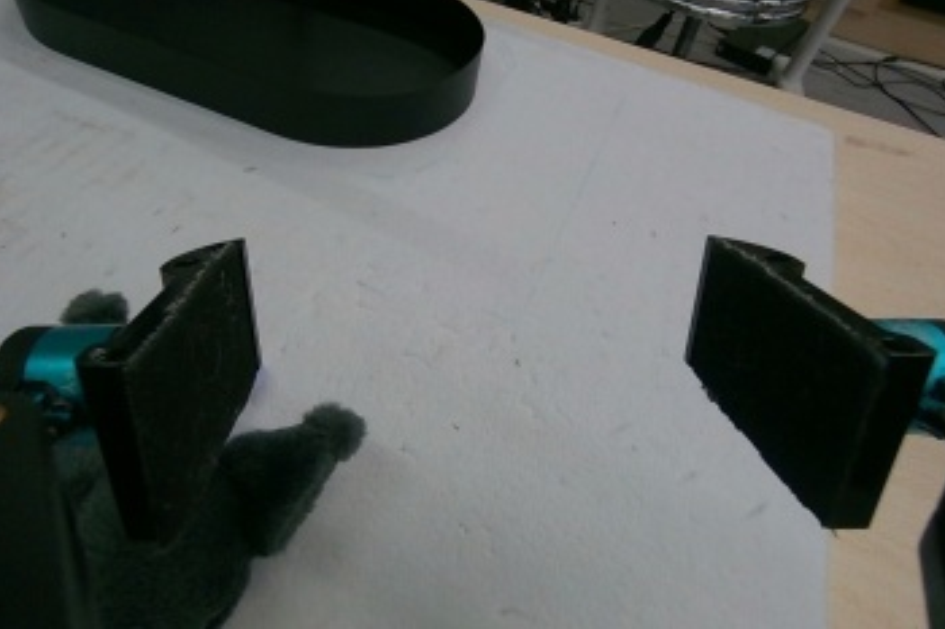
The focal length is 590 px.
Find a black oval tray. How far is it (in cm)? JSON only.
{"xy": [333, 60], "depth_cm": 35.5}
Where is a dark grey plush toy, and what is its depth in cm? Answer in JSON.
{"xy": [166, 587], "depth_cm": 12.5}
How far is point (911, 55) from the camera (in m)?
2.080
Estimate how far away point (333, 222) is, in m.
0.263
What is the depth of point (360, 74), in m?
0.349
